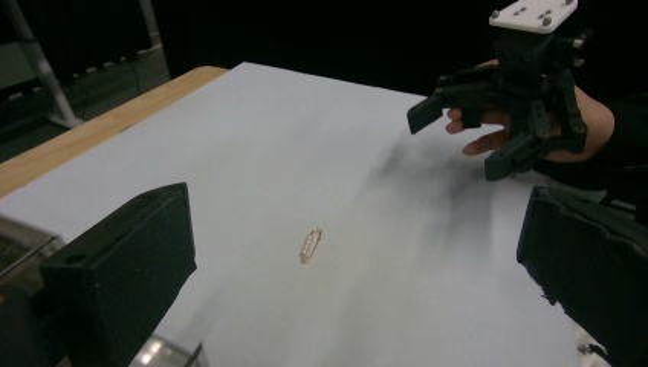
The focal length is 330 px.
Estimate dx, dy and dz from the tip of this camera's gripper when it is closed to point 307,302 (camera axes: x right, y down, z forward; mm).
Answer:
(-22, 81, 135)

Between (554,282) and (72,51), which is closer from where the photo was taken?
(554,282)

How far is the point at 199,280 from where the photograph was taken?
0.260m

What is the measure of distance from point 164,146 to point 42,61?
1.503 metres

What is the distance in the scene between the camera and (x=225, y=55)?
117.6 cm

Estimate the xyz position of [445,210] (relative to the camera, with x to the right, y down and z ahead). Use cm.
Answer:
(12.1, 2.6, 33.1)

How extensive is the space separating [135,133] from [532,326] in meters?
0.464

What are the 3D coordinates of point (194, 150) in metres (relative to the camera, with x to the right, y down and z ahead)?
(-0.155, -0.040, 0.396)

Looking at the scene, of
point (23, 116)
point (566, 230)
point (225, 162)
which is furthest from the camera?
point (23, 116)

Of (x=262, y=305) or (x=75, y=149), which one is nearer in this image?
(x=262, y=305)

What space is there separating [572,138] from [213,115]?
0.409 meters

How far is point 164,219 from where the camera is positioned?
75 mm

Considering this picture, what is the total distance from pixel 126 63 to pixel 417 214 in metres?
2.468

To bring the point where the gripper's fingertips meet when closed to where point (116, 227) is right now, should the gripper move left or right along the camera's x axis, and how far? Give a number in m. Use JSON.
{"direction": "left", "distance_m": 0.051}

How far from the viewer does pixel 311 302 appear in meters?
0.249

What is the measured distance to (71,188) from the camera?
0.336 meters

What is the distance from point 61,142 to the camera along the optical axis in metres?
0.424

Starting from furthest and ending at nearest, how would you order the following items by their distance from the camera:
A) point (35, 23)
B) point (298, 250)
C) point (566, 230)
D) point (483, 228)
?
point (35, 23) → point (483, 228) → point (298, 250) → point (566, 230)

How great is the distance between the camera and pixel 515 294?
0.260 meters

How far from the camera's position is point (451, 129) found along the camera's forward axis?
1.128ft

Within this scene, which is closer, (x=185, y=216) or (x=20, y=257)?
(x=185, y=216)

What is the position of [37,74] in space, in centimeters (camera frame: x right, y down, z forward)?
(-122.2, -46.8, 140.3)

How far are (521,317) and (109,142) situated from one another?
463 millimetres

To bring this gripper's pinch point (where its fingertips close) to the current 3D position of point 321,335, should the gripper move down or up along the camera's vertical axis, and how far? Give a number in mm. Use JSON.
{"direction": "down", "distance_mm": 98}

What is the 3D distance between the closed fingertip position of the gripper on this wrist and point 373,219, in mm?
210

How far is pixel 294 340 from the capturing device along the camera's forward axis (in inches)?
8.92
